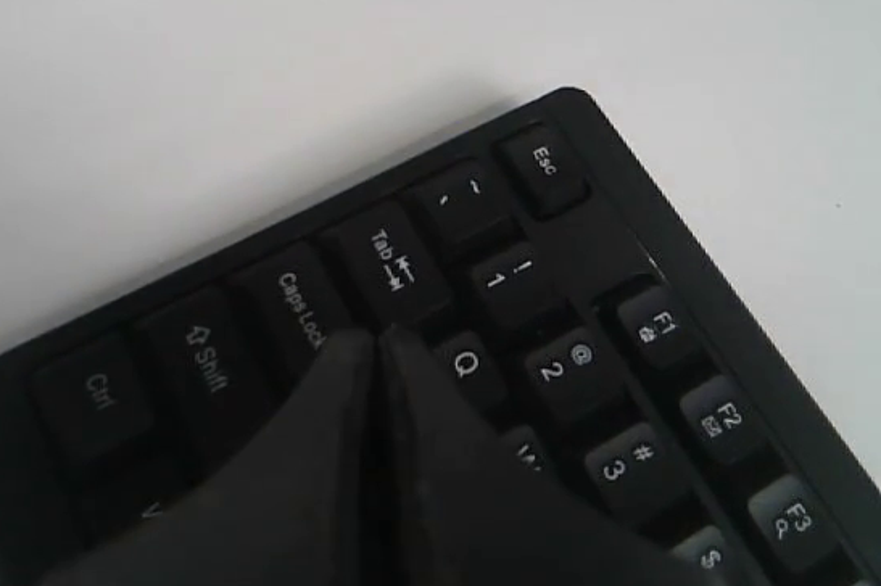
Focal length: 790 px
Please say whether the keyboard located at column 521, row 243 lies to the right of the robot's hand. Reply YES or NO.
YES
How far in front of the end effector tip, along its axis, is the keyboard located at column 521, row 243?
around 3.9 cm
